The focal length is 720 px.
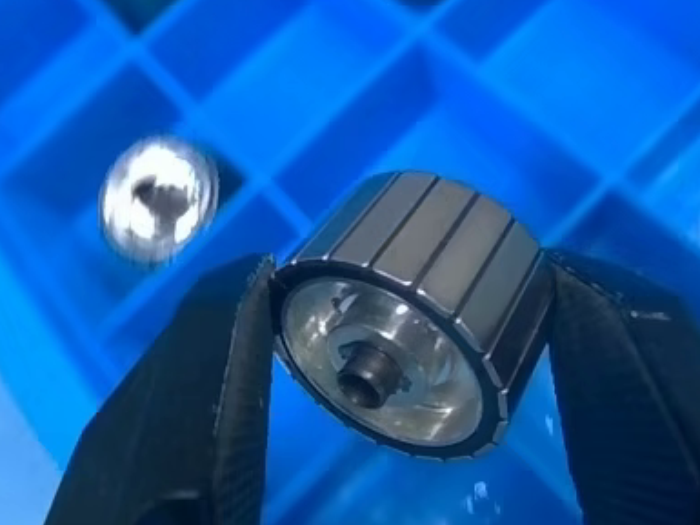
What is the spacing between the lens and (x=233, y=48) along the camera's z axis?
197mm

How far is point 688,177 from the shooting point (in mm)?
163

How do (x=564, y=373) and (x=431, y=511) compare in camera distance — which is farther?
(x=431, y=511)

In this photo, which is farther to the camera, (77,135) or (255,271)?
(77,135)

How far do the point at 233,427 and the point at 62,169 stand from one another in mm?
139

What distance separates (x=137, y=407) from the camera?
0.234 feet

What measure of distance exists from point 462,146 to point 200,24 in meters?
0.08

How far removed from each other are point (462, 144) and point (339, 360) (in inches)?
3.61

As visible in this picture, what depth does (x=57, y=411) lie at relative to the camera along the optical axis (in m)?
0.14

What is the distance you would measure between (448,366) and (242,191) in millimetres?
79

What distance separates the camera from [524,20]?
0.18 m

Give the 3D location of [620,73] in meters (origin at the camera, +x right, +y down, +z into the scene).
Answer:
(0.068, -0.047, 0.177)

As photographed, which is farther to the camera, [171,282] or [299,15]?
[299,15]

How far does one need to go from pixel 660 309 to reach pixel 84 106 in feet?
0.51

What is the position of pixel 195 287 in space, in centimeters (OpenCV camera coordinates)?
(-2.0, 0.3, 9.3)

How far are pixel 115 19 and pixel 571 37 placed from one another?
5.00 inches

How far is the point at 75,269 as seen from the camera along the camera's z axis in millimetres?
172

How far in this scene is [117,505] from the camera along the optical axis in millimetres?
64

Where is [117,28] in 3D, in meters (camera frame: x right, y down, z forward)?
(-0.066, -0.066, 0.194)

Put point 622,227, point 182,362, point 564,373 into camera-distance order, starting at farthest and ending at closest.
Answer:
point 622,227, point 564,373, point 182,362

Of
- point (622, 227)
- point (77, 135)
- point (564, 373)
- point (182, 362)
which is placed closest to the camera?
point (182, 362)

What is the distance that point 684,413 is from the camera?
67 millimetres

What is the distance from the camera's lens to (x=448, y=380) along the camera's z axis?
10.0 cm
